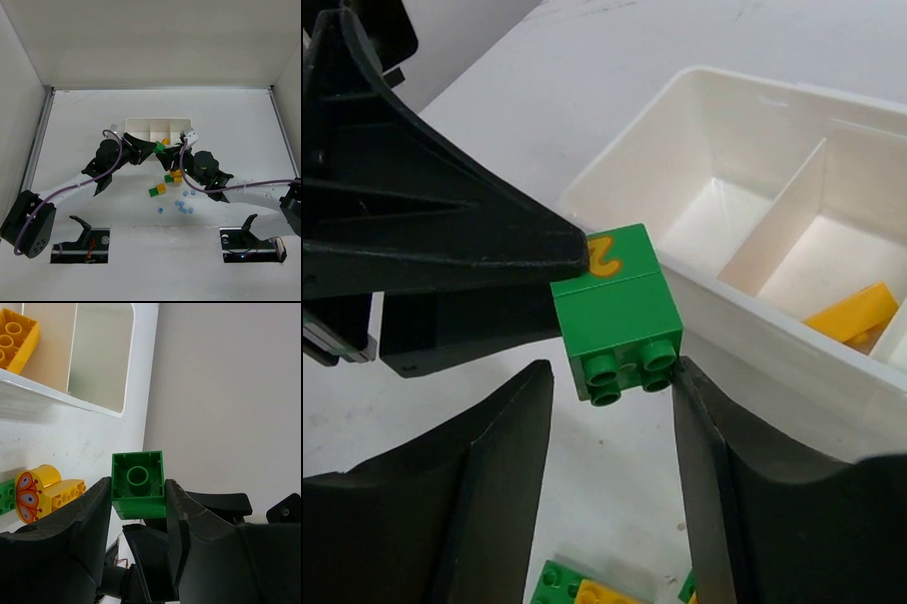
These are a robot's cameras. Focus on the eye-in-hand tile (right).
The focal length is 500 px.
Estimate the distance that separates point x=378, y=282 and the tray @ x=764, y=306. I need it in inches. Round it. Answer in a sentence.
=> In the real scene, point x=378, y=282 and the tray @ x=764, y=306 are separated by 6 in, point to point.
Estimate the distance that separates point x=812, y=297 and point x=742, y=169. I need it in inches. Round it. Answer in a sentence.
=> In the real scene, point x=812, y=297 and point x=742, y=169 are separated by 4 in, point to point.
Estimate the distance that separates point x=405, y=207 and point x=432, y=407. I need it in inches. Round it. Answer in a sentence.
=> In the real scene, point x=405, y=207 and point x=432, y=407 are separated by 10 in, point to point.
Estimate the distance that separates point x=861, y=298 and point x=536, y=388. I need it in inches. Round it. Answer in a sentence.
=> In the real scene, point x=861, y=298 and point x=536, y=388 are separated by 8 in, point to point.
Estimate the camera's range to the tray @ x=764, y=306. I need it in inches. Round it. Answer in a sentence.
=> The estimated depth of the tray @ x=764, y=306 from the camera is 9 in.
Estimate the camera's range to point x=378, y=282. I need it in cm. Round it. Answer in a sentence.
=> The z-distance from the camera to point x=378, y=282 is 14 cm.
